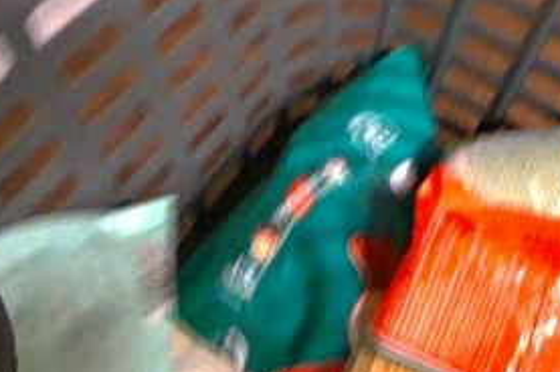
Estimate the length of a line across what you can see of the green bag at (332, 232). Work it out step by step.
True size ≈ 13.2 cm
Edge pixels: (235, 358), (429, 109)
Size in pixels = √((429 - 235)² + (358 - 109)²) = 316 px
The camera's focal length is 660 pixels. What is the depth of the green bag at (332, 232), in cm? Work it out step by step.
Distance = focal length · true size / size in pixels = 660 · 13.2 / 316 = 27.6 cm
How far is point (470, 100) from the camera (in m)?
0.330
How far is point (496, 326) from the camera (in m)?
0.213
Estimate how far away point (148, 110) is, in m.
0.249
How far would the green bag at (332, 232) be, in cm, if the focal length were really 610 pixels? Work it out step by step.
Distance = focal length · true size / size in pixels = 610 · 13.2 / 316 = 25.5 cm
